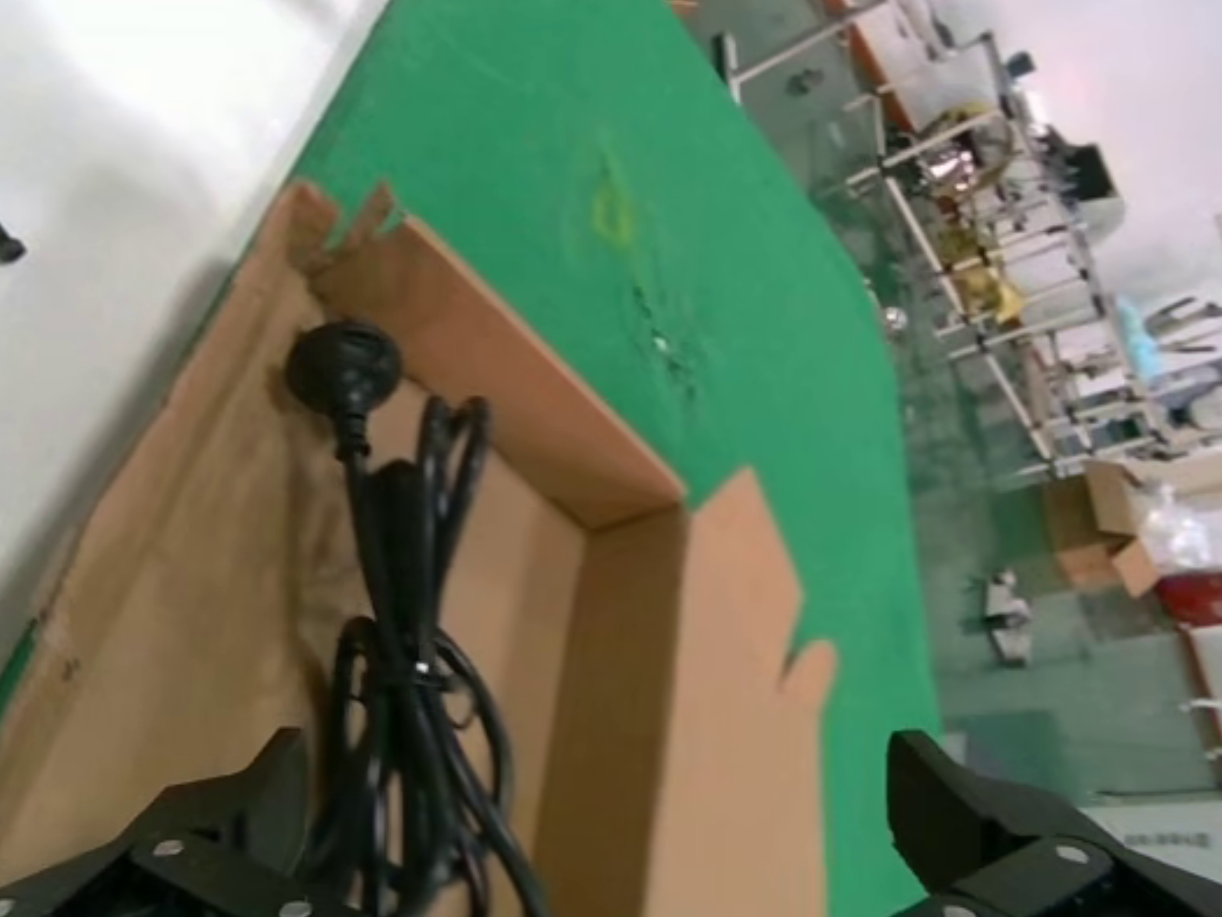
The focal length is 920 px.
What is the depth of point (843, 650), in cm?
58.4
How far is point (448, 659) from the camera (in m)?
0.271
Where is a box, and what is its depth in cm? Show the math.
Pixel: (1090, 508)
Edges: (1080, 476), (1113, 586)
Span in pixels = √((1113 - 1080)² + (586 - 476)²) = 115 px
Physical span ≈ 58.6 cm
Depth = focal length × physical span / span in pixels = 920 × 58.6 / 115 = 468.8 cm
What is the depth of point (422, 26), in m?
0.445
